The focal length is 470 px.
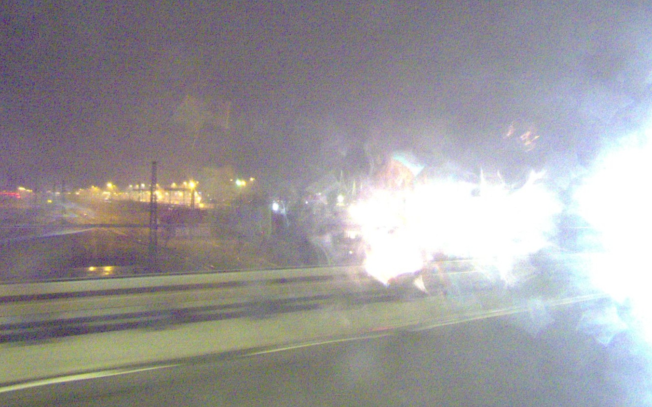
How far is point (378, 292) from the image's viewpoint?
8155 millimetres

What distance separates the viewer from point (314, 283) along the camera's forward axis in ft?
21.2

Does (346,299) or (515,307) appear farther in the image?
(515,307)

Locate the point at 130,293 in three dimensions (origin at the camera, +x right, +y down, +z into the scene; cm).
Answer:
(-215, 95, 509)

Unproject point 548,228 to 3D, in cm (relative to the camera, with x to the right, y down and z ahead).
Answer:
(725, 79, 1607)

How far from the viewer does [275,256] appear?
9.48m

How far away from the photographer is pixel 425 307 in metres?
7.40

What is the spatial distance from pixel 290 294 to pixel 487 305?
3249mm

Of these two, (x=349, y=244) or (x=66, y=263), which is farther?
(x=349, y=244)

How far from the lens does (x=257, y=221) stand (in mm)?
9253

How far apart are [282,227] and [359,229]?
6.84 ft

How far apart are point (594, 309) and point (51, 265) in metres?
8.95

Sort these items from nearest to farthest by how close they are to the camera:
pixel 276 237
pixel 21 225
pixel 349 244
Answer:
pixel 21 225
pixel 276 237
pixel 349 244

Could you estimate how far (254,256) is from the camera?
9338mm

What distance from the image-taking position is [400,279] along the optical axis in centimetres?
743

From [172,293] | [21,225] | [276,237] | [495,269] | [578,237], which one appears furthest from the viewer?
[578,237]

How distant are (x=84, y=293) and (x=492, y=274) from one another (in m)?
7.30

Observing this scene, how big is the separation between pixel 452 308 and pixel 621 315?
2635mm

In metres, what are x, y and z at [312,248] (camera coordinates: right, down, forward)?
(-0.30, 0.93, 10.06)

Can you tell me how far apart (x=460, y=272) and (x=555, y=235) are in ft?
32.3

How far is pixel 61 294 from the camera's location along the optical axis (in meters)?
4.72

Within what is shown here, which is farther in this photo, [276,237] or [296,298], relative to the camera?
[276,237]

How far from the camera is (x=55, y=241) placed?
724cm
